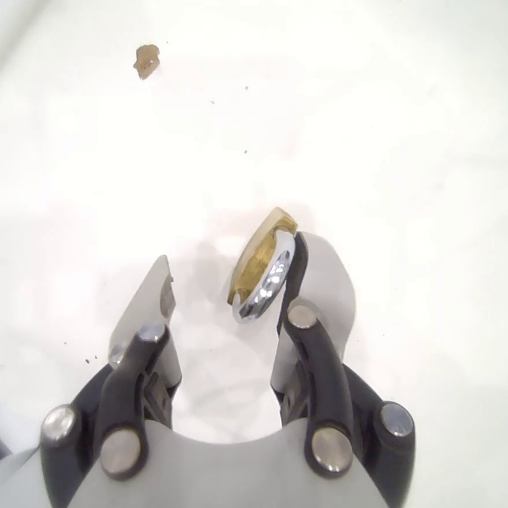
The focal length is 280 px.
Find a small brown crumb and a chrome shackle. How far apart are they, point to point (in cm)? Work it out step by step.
Small brown crumb: at (146, 62), depth ≈ 12.4 cm
Chrome shackle: at (270, 291), depth ≈ 8.3 cm
Gap in the image plane ≈ 11.1 cm
Depth gap = 12.4 − 8.3 = 4.1 cm
Distance = √(gap in the image plane² + depth gap²) = √(11.1² + 4.1²) = 11.8 cm
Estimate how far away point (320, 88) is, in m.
0.12
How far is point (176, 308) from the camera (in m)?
0.16
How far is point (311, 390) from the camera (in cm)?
6.7
